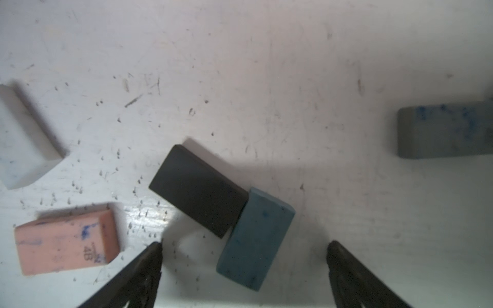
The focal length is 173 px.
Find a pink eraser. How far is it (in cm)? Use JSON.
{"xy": [64, 245], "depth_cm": 8.7}
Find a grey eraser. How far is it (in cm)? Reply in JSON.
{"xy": [440, 133], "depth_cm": 8.5}
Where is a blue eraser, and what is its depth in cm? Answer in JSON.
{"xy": [254, 240], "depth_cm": 8.8}
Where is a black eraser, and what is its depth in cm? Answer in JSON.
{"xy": [197, 189], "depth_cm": 8.8}
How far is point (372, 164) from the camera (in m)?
0.095
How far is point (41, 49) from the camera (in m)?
0.090
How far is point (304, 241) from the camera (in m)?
0.097
